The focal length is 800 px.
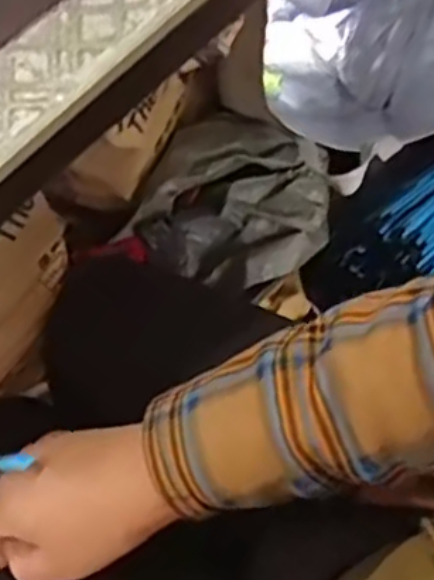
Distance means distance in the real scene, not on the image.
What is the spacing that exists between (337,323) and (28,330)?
2.363 ft

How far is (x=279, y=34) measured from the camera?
45.68 inches

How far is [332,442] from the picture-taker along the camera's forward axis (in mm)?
343

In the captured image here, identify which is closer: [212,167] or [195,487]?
[195,487]

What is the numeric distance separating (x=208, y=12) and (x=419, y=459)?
0.252 meters

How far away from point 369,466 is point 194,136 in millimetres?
712

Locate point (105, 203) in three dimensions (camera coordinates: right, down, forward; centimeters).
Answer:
(-14.4, -11.1, 102.0)

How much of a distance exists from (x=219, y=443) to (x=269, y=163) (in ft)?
2.110

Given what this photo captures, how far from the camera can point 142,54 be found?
37.1cm

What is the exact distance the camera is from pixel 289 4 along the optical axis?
3.758ft

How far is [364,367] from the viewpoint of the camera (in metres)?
0.338

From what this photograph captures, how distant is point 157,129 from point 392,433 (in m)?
0.614

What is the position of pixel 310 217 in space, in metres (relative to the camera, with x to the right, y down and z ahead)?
(0.111, -0.087, 0.982)

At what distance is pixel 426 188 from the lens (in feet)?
3.250

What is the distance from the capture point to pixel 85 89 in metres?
0.355

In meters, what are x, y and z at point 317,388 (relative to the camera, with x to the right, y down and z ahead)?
(0.043, 0.043, 0.347)

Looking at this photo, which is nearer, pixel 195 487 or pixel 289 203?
pixel 195 487

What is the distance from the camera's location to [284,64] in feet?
3.835

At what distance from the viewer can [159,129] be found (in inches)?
34.75

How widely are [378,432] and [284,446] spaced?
0.138 ft
